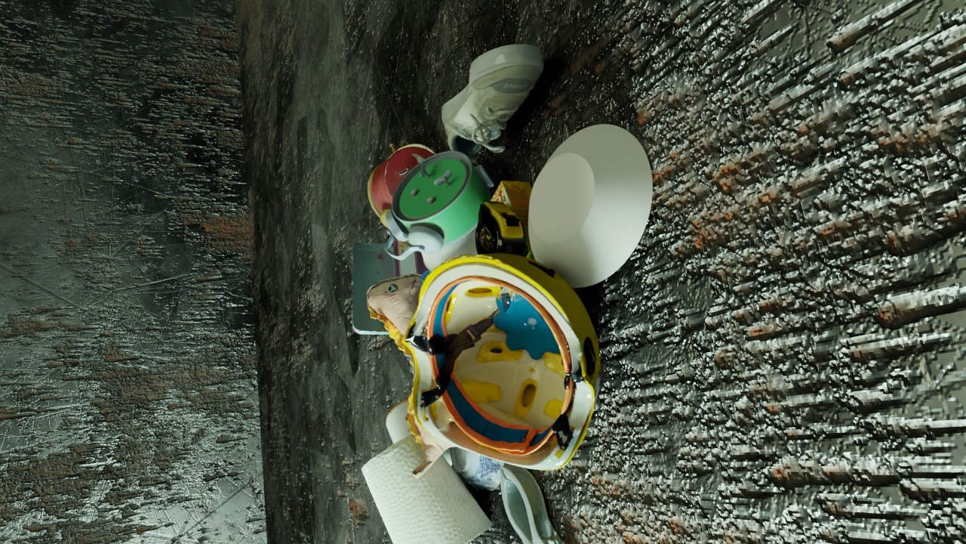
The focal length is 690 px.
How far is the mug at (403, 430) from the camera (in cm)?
110.1
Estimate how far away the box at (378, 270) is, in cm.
112.9
